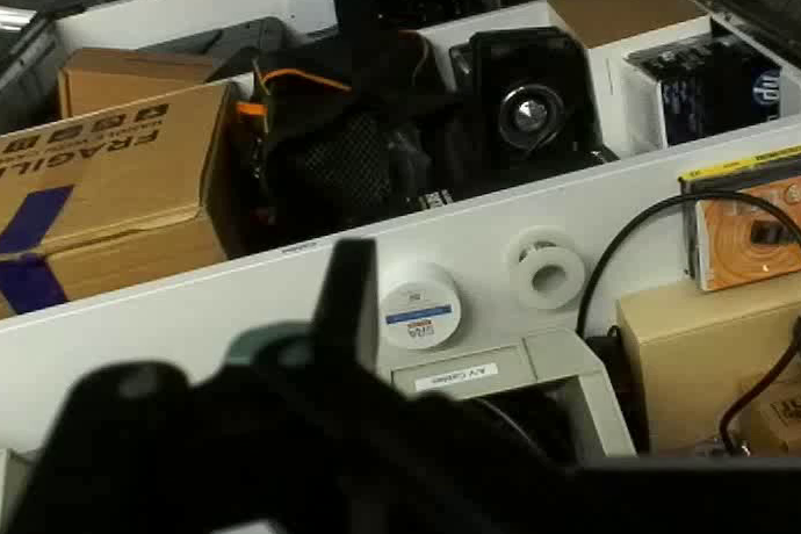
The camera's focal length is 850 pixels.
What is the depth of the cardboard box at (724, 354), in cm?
63.6
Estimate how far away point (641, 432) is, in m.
0.663
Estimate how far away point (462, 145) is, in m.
0.799
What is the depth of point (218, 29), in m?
1.180
